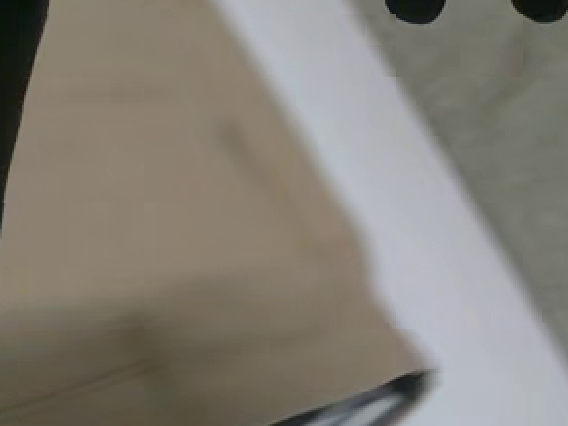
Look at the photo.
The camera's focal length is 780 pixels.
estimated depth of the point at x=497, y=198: 663 mm
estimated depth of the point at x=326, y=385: 375 mm
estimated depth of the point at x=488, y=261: 629 mm
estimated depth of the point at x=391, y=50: 723 mm
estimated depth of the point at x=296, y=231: 439 mm
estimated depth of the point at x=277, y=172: 464 mm
